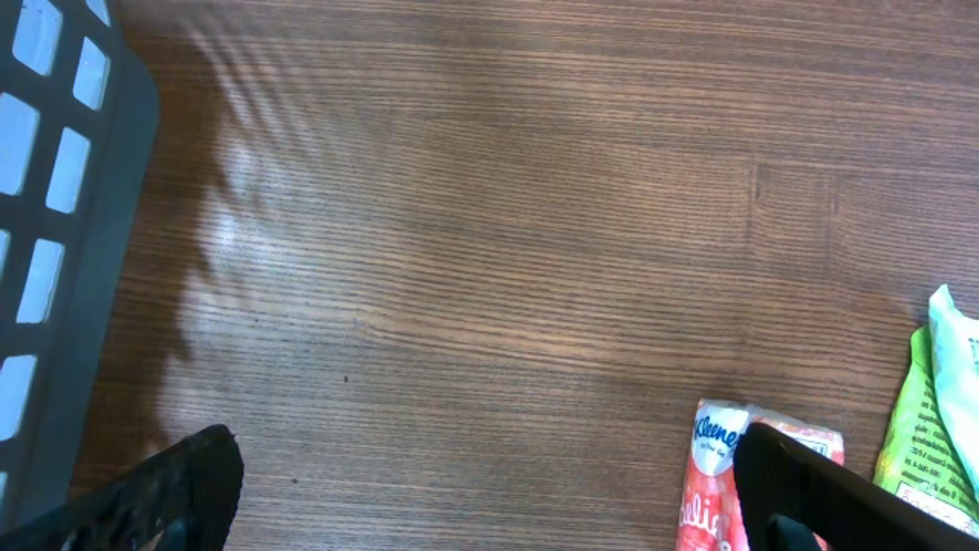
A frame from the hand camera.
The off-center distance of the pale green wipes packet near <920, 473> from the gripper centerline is 16.8 centimetres to the right.
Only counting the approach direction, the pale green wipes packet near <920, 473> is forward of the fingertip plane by 6.8 centimetres.
